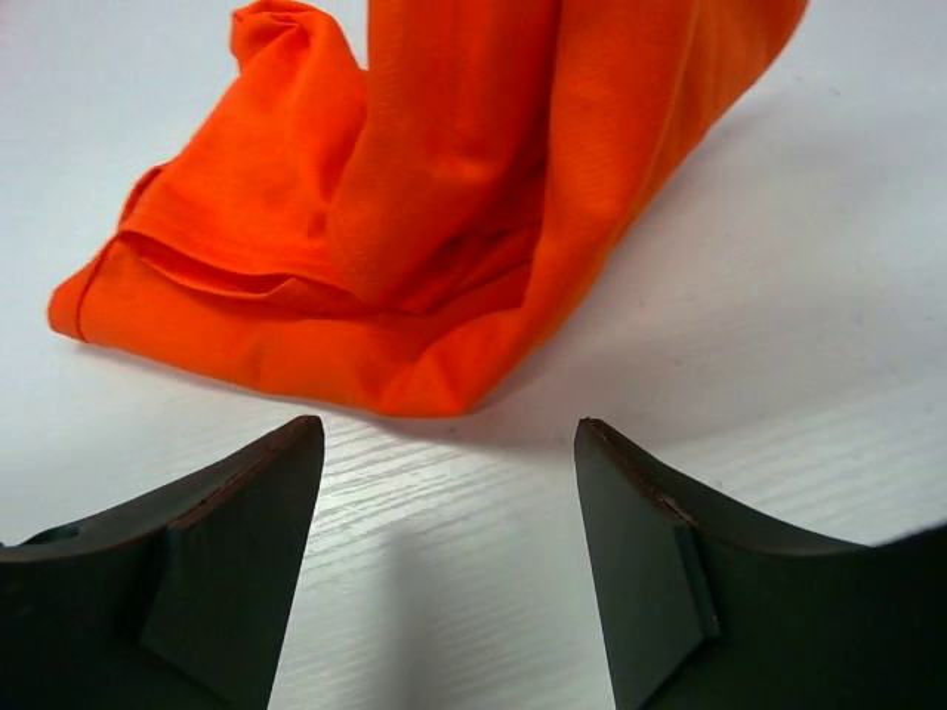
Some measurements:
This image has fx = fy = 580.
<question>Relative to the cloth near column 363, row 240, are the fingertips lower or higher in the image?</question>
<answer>In the image, the fingertips appear lower than the cloth near column 363, row 240.</answer>
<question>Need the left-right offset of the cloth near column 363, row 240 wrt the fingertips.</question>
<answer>About 0.025 m to the left, I think.</answer>
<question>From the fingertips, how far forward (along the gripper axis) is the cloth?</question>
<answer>Estimated 0.054 m.</answer>
